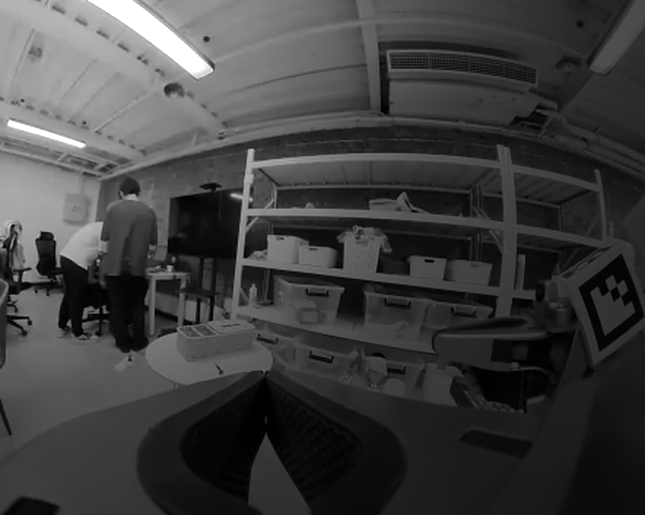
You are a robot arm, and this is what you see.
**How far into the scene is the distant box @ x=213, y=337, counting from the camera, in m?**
0.71m

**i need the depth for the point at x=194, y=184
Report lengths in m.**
2.71m

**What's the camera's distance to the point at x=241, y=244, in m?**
1.76m

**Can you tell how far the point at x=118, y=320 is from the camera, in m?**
1.42m

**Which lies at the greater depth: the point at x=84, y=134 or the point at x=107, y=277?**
The point at x=84, y=134

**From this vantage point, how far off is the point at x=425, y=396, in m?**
1.43m

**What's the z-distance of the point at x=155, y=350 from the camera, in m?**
0.63m

